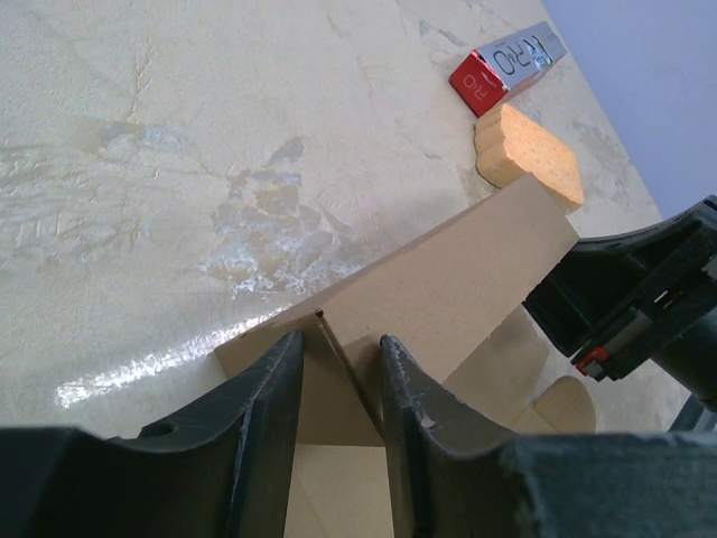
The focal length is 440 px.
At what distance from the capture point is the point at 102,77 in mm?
228

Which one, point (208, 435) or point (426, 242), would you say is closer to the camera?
point (208, 435)

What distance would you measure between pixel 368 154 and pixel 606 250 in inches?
6.75

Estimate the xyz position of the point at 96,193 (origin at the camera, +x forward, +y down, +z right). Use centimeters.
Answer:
(20.6, -3.8, -12.8)

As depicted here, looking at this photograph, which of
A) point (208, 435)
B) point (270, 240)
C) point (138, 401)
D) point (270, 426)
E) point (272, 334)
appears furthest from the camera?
point (270, 240)

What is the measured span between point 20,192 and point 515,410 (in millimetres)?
305

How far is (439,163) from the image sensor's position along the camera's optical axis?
361 mm

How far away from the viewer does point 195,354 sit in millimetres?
204

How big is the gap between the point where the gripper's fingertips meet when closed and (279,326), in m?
0.024

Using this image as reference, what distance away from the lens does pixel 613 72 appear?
639 millimetres

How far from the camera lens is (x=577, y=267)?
24.2 cm

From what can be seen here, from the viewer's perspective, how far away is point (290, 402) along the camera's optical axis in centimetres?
11.5

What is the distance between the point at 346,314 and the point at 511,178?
292 millimetres

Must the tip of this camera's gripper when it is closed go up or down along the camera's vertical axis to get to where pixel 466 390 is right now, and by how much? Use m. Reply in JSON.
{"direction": "down", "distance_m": 0.051}

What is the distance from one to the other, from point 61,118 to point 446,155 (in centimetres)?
27.1

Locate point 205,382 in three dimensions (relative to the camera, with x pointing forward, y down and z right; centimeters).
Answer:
(20.2, 5.1, -7.5)

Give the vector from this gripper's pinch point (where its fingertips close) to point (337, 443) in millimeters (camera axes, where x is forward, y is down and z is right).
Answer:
(6, 36, -2)

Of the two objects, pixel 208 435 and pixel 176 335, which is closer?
pixel 208 435

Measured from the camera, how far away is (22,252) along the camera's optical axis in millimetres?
181

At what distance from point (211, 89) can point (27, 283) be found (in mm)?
150

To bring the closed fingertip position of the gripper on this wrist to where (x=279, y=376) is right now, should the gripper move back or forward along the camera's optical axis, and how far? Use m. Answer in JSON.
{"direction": "back", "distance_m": 0.043}

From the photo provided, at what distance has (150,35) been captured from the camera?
25.3cm

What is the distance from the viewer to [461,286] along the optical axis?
0.576 ft

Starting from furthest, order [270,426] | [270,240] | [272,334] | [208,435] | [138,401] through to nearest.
[270,240] > [138,401] > [272,334] > [270,426] > [208,435]

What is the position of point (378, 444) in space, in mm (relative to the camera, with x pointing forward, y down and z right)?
(137, 54, 4)

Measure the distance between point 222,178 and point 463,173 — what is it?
211 millimetres

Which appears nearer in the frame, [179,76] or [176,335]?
[176,335]
